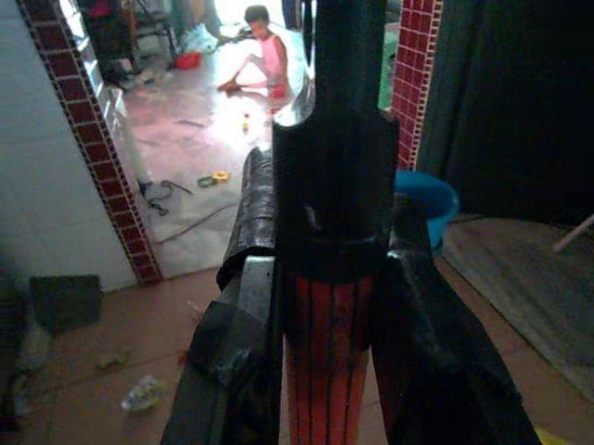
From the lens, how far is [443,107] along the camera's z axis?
113.9 cm

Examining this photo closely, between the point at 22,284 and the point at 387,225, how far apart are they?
1.20 m

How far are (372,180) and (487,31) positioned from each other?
3.822 feet

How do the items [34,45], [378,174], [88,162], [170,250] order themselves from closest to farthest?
1. [378,174]
2. [34,45]
3. [88,162]
4. [170,250]

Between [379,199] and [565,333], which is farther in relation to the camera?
[565,333]

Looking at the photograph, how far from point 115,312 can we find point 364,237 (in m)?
1.14

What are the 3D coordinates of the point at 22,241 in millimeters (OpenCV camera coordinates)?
(-707, 55, 952)

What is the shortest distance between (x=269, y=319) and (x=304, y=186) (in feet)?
0.08

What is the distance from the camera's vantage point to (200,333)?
0.06m

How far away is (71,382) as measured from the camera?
88.8 centimetres

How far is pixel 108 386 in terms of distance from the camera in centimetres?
87.6

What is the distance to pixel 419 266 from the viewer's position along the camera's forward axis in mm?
74

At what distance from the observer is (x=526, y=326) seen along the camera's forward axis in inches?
37.68

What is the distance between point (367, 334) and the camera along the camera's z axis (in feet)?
0.27

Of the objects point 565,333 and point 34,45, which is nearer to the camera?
point 34,45

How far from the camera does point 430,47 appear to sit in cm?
104.2

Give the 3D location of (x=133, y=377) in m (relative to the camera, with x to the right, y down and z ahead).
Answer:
(-0.399, 0.373, 0.890)

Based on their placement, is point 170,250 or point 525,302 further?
point 170,250

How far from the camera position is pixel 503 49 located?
3.340 ft

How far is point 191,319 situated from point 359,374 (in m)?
1.00

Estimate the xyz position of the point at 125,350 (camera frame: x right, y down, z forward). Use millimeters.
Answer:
(-441, 328, 942)

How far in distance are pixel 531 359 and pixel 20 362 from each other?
3.937 ft

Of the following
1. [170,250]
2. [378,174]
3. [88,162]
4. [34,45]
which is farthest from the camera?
[170,250]
